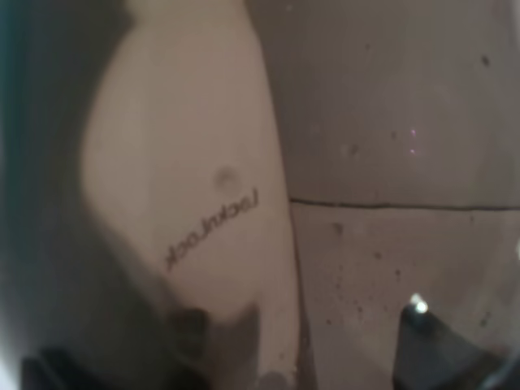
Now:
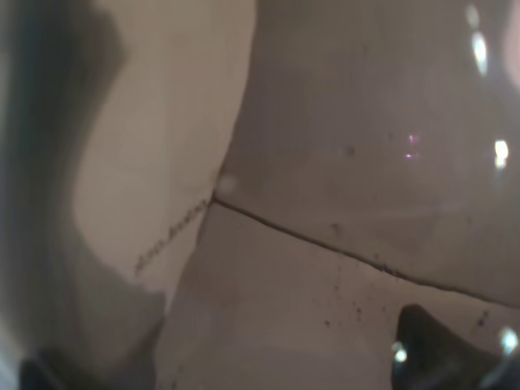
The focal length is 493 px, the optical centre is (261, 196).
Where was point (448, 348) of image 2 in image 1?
on the gripper
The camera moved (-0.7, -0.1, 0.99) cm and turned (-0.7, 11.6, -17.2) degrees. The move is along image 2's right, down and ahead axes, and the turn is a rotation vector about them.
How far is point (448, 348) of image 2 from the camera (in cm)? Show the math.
In image 1: it moves with the camera, so can't triangulate
Depth by eye ≈ 10.2 cm
